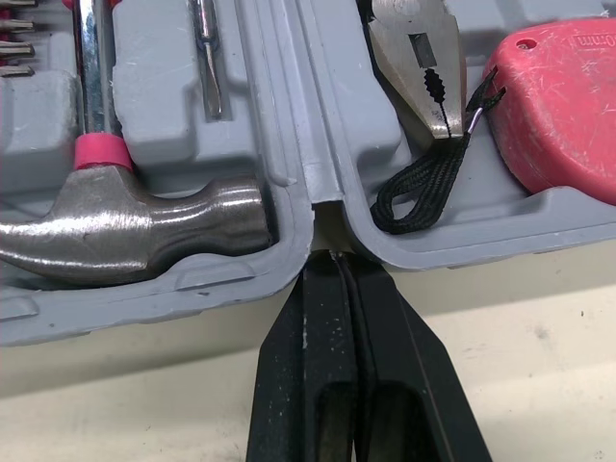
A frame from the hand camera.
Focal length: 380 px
**Quick one: depth of the point at (223, 147)? (in m) Roughly is fine.**
roughly 0.10 metres

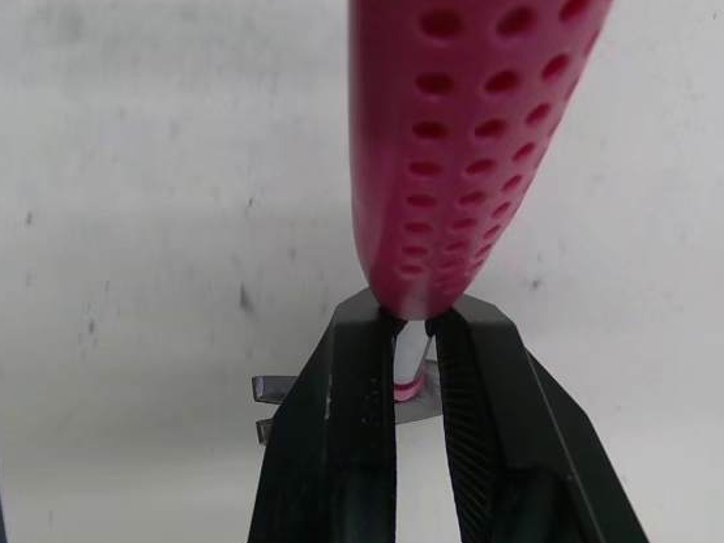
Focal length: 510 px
**Quick one: depth of the point at (75, 328)? (in m) Roughly is fine.**
roughly 0.14 metres

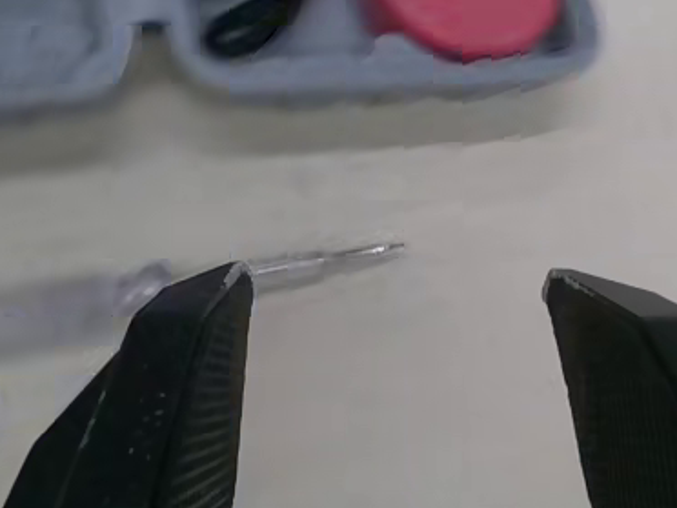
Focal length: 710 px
**Quick one: depth of the point at (548, 42)? (in m) Roughly is fine.**
roughly 0.19 metres

